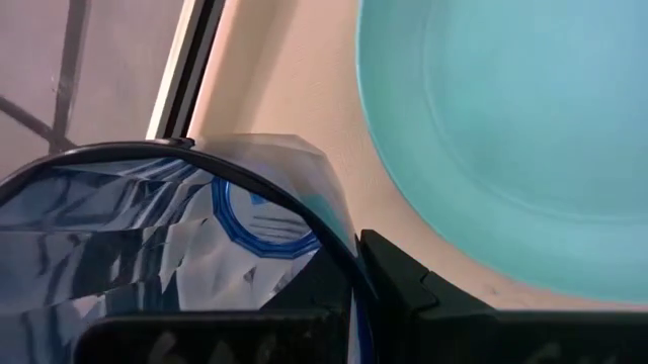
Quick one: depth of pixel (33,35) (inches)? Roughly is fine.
57
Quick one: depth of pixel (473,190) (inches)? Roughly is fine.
8
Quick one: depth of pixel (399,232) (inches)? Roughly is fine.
9
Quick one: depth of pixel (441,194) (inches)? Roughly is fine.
7
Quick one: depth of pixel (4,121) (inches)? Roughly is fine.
64
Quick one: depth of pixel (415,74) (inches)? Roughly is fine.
7
